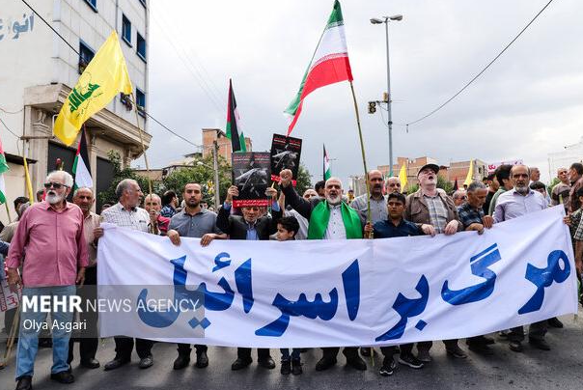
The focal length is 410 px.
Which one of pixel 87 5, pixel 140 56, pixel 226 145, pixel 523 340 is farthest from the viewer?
pixel 226 145

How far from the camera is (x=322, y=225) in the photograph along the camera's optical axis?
429cm

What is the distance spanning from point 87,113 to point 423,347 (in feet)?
14.9

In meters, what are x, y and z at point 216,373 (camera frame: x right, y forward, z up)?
(-0.72, 3.96, -1.73)

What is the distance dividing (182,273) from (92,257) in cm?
103

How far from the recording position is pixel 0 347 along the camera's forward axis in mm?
4868

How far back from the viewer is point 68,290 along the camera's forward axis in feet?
12.7

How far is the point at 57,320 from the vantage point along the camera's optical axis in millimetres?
3800

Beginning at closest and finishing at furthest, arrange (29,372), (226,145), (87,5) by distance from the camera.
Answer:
(29,372), (87,5), (226,145)

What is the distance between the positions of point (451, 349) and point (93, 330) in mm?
3718

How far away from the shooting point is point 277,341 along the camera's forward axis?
382 centimetres

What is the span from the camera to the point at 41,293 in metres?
3.76

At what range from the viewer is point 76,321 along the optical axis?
14.1 ft

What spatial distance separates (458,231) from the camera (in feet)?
14.5

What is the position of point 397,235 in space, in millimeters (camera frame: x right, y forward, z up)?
(1066, 4130, -405)

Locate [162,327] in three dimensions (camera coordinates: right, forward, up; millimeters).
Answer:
(-1253, 3972, -1291)

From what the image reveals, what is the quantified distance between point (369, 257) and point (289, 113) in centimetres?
179

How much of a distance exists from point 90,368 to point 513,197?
5008mm

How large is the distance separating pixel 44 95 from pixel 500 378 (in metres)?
13.7

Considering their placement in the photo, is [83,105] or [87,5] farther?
[87,5]

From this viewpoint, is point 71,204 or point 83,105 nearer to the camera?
point 71,204

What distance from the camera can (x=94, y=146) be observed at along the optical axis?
15783mm

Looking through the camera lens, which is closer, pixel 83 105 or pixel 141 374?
pixel 141 374
